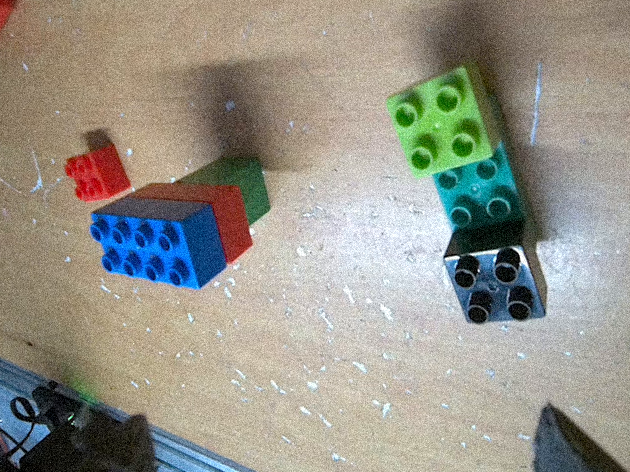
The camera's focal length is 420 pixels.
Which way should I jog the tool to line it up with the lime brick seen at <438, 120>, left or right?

Right, I think.

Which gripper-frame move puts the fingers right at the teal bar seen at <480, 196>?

Head 5.9 centimetres right, 0.9 centimetres up and 9.3 centimetres forward.

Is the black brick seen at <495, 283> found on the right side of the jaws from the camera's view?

Yes.

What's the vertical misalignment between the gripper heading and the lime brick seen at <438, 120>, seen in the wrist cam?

The lime brick seen at <438, 120> is 4.2 centimetres up.

